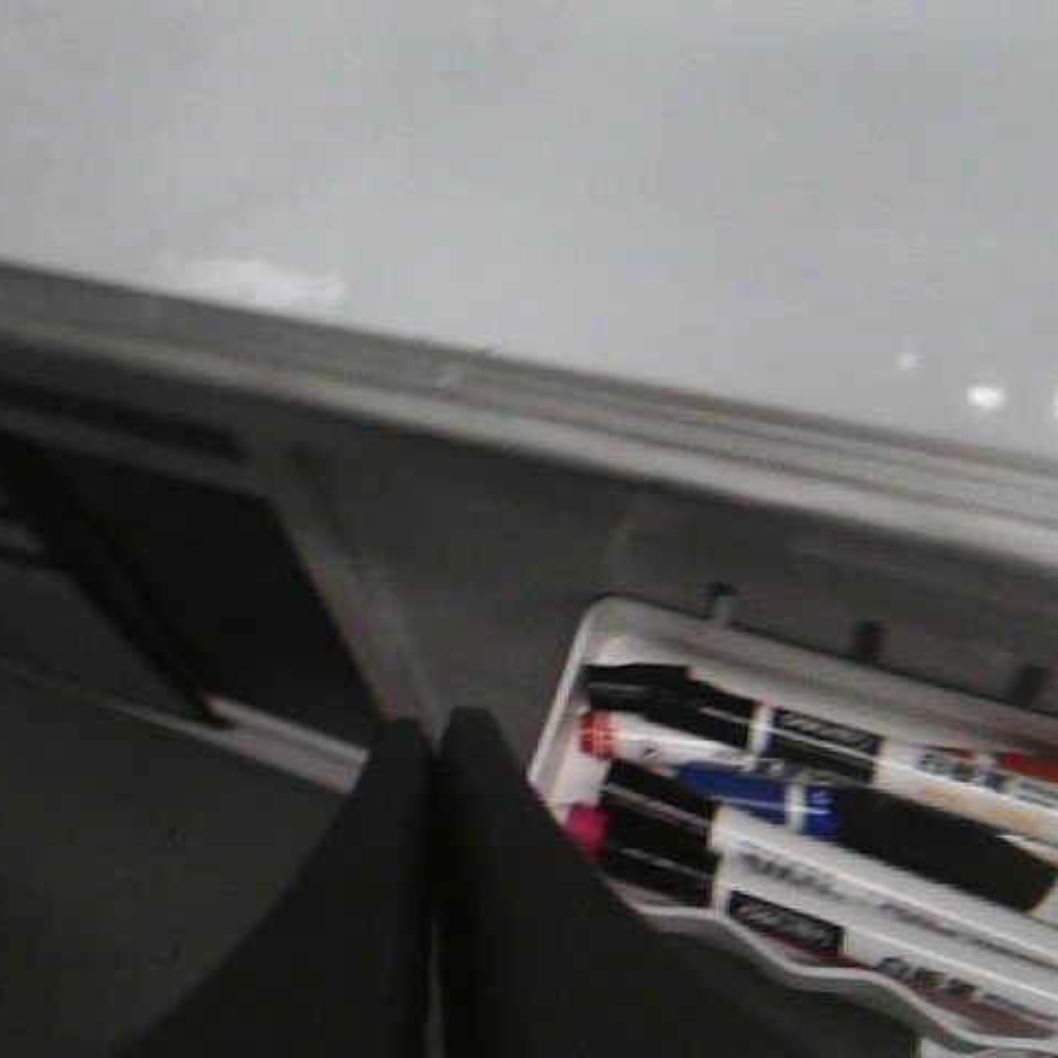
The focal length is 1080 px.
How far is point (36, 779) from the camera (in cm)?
118.7
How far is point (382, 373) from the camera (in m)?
0.222
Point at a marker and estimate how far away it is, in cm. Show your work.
Pixel: (988, 986)
Edge pixels: (842, 964), (862, 906)
Span in the image = sqrt((862 - 842)^2 + (964 - 906)^2) = 61 px
True span ≈ 1.5 cm
Depth = focal length * true span / span in the image = 1080 * 1.5 / 61 = 26.6 cm
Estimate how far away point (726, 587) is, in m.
0.314
